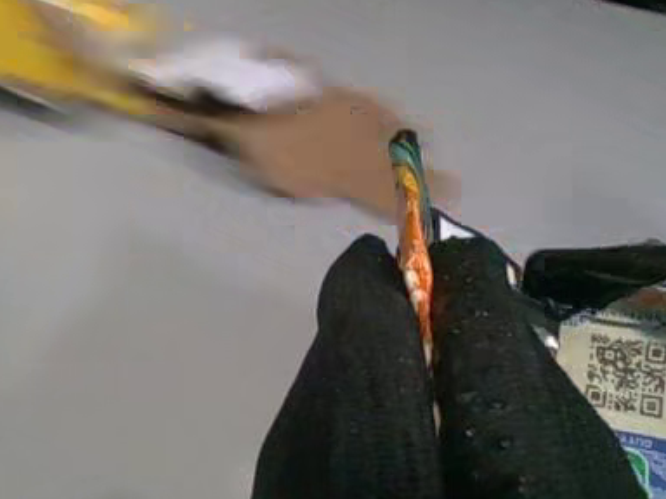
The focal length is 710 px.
[request] Which is nearer to the camera, would you say: the surface at (639, 371) or the surface at (358, 435)?
[reply] surface at (358, 435)
[request] How far is the surface at (378, 385) from the surface at (30, 174), in m? Number only.
[reply] 0.188
[request] Check which of the surface at (378, 385) and the surface at (290, 194) is farther from the camera.
[reply] surface at (290, 194)
[request] How far from the camera would you say the surface at (559, 298) is, in m? Number only.
[reply] 0.109
